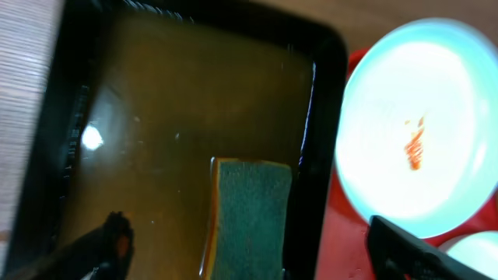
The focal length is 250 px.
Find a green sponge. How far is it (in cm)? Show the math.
Pixel: (251, 187)
Endpoints: (210, 218), (284, 224)
Size in the image = sqrt((284 - 210)**2 + (224 - 218)**2) = 74 px
Real size ~ 5.4 cm
Depth = focal length * real size / size in the image = 250 * 5.4 / 74 = 18.2 cm
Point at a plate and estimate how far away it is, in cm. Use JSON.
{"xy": [417, 152], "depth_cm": 23.5}
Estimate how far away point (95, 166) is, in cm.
18.0
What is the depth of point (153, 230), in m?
0.189
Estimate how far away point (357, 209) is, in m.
0.208
